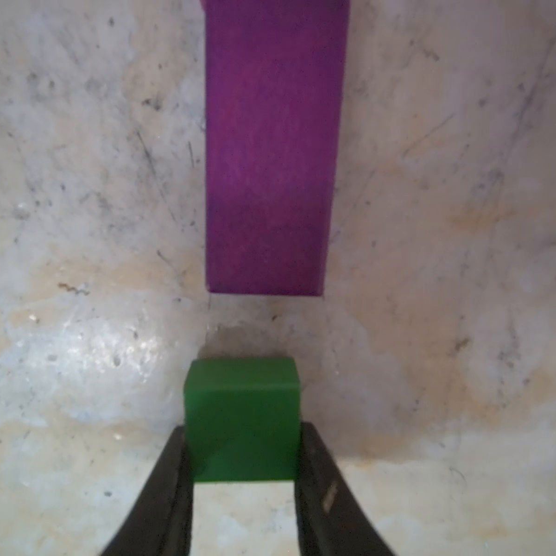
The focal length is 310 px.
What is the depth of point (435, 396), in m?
0.100
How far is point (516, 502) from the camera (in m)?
0.110
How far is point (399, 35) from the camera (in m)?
0.077
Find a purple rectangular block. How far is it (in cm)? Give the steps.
Position in the image: (276, 43)
Edge pixels: (206, 147), (337, 147)
Size in pixels = 337 - 206 = 131 px
True size ≈ 2.9 cm
Distance = focal length * true size / size in pixels = 310 * 2.9 / 131 = 6.9 cm
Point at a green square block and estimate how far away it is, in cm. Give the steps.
Position in the image: (242, 394)
Edge pixels: (185, 420), (300, 418)
Size in pixels = sqrt((300 - 185)^2 + (420 - 418)^2) = 115 px
True size ≈ 3.1 cm
Distance = focal length * true size / size in pixels = 310 * 3.1 / 115 = 8.4 cm
